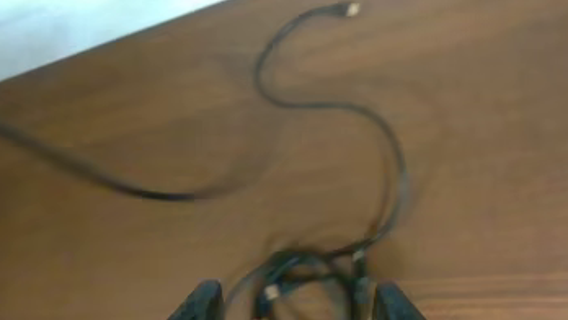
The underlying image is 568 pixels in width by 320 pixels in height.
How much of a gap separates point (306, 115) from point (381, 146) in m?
0.100

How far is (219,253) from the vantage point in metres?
0.628

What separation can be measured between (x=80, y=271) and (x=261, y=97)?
13.29 inches

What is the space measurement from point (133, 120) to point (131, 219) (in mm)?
138

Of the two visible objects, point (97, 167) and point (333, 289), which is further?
point (97, 167)

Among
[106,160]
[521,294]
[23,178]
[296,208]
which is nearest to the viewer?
[521,294]

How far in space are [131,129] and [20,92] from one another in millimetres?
262

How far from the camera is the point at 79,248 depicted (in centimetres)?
72.7

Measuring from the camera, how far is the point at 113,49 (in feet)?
2.576

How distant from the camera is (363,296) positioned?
0.543 metres

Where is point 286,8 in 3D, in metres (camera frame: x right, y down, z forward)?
(0.003, -0.192, 0.662)

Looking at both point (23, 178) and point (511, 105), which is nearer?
point (511, 105)

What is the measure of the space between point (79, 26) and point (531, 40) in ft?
1.937

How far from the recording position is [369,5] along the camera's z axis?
2.005 ft

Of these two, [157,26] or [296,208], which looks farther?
[157,26]

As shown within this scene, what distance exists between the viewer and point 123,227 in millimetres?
702

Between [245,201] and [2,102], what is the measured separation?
0.507 meters

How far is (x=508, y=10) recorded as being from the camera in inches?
21.16

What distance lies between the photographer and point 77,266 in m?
0.721

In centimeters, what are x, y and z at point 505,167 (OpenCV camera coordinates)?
(21.4, 0.7, 50.8)

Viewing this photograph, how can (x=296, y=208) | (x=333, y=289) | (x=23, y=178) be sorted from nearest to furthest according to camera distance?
1. (x=333, y=289)
2. (x=296, y=208)
3. (x=23, y=178)

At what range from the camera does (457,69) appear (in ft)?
1.800

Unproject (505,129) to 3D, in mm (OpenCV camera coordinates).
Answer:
(218, -30, 515)
